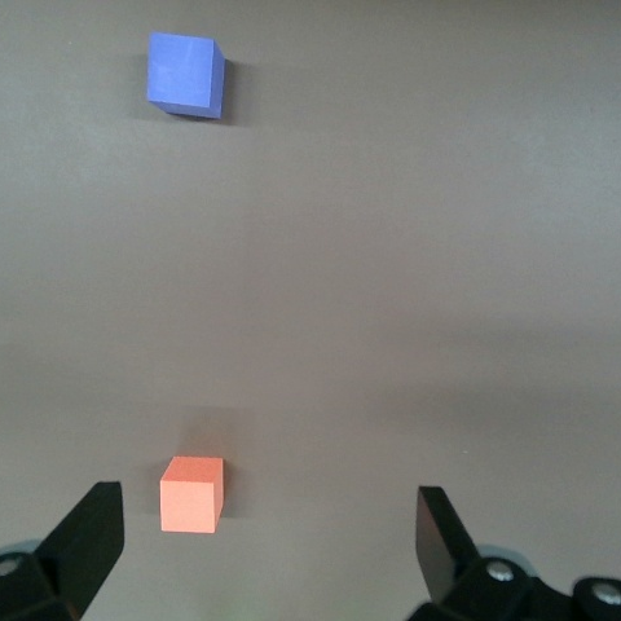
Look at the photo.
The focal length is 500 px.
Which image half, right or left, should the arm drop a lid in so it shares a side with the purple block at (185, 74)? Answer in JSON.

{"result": "left"}

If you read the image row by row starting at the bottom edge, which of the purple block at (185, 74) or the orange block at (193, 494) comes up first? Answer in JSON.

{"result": "the orange block"}

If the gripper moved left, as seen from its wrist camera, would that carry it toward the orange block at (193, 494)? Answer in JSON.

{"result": "yes"}

